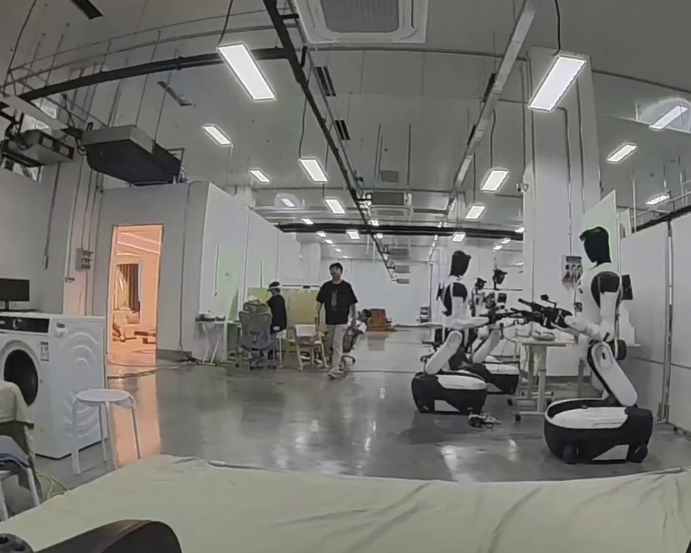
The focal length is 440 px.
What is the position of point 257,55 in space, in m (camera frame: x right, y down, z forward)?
(-1.048, -2.429, 4.538)

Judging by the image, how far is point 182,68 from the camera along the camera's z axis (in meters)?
4.810

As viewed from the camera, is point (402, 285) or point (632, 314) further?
point (402, 285)

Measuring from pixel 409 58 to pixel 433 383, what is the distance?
5647mm

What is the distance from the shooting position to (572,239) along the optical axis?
233.40 inches

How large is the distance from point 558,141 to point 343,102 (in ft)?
14.868

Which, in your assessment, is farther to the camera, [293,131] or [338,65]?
[293,131]

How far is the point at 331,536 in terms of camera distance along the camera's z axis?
31.24 inches

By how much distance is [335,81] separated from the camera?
7.851 metres

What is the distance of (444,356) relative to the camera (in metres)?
4.120

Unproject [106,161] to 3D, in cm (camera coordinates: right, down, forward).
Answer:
(-397.1, -189.4, 659.1)

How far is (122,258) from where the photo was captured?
8183 millimetres

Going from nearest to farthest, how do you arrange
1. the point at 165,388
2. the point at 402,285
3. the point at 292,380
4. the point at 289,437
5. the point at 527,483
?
the point at 527,483, the point at 289,437, the point at 165,388, the point at 292,380, the point at 402,285

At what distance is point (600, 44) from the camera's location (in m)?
5.546

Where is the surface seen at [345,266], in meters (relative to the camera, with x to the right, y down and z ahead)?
(0.002, -0.208, 9.046)

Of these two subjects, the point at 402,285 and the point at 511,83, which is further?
the point at 402,285

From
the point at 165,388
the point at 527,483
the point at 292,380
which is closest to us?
the point at 527,483

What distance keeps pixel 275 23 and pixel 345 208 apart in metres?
5.567

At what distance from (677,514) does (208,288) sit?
25.351 feet

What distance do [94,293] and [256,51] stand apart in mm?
5556

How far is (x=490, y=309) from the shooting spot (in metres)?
4.143

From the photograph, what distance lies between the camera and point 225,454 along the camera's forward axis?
110.88 inches

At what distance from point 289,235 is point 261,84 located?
15.596ft
